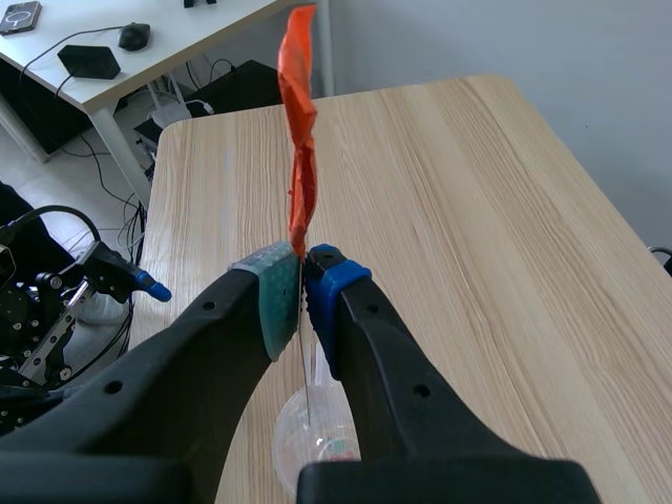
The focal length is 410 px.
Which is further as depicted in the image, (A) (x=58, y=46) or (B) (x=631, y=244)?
(A) (x=58, y=46)

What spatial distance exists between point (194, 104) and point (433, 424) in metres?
1.30

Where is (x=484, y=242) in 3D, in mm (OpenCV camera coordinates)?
(175, -10, 504)

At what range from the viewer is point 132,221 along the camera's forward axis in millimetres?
1571

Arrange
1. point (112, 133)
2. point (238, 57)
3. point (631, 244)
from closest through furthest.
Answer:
point (631, 244) < point (112, 133) < point (238, 57)

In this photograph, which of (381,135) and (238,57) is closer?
(381,135)

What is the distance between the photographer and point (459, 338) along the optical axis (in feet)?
1.40

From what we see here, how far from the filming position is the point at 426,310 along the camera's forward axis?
1.479 feet

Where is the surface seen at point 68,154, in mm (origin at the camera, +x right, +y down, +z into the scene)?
(-1240, -432, 1839)

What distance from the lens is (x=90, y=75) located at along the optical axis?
83.2cm

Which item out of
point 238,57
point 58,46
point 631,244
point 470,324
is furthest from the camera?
point 238,57

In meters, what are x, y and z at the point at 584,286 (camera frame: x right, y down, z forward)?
(0.272, 0.041, 0.457)

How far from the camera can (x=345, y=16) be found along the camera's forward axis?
1403 millimetres

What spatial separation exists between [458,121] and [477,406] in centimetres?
44.9

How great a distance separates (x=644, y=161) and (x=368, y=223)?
0.80m

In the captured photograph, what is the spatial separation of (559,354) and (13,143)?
7.928 feet

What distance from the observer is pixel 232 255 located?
1.685 feet

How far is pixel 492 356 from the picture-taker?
1.357 feet

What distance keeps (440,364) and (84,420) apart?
39.0 centimetres

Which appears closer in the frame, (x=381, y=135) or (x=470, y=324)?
(x=470, y=324)

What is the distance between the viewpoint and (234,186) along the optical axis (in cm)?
59.0

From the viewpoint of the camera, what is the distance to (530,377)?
39.8 cm

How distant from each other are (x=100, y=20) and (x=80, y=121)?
1.01 meters
